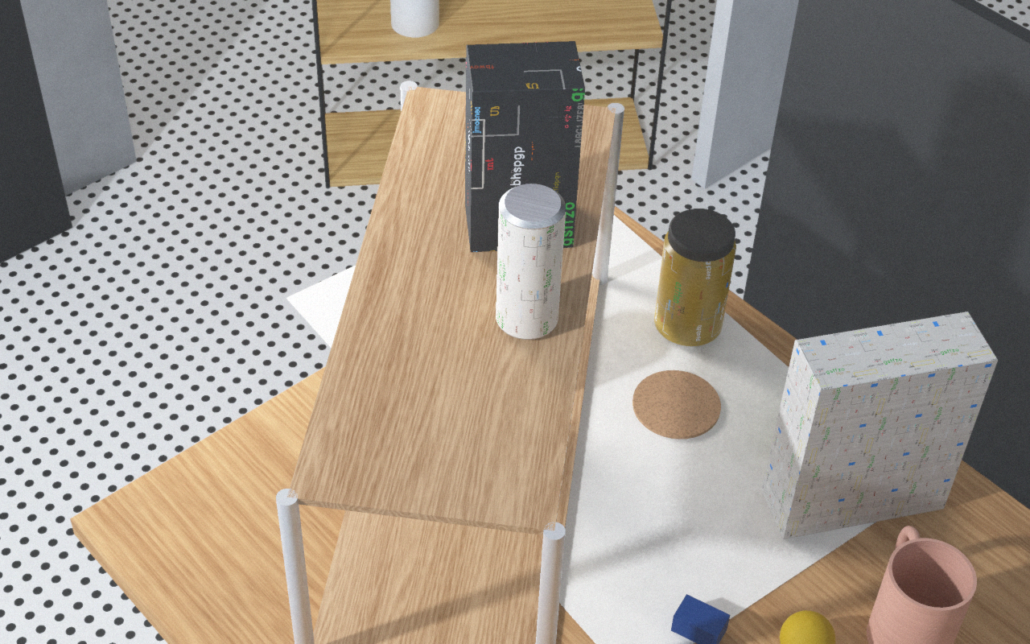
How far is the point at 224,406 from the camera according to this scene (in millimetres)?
2778

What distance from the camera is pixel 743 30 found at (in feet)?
9.749

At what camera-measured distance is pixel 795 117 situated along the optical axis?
1990 mm

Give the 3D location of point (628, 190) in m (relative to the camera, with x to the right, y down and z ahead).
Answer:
(0.230, -0.266, 3.209)

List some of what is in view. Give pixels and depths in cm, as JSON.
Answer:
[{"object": "box", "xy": [521, 130], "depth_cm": 131.3}, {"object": "mug", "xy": [927, 584], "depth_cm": 141.3}]

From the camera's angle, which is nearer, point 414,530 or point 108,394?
point 414,530

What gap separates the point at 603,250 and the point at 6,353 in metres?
1.547

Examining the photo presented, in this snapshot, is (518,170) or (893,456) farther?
(893,456)

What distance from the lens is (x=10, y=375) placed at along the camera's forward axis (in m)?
2.814

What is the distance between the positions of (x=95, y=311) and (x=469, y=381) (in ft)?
5.868

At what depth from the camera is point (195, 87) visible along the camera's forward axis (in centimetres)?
340.2

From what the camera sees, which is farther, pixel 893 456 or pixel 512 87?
pixel 893 456

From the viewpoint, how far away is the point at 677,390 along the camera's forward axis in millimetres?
1612

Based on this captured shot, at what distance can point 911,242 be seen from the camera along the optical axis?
1.938m

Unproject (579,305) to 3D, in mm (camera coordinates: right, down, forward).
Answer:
(56, -14, 1366)

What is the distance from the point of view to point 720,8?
115.11 inches

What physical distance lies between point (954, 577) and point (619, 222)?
23.29 inches

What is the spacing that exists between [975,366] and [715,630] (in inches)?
12.65
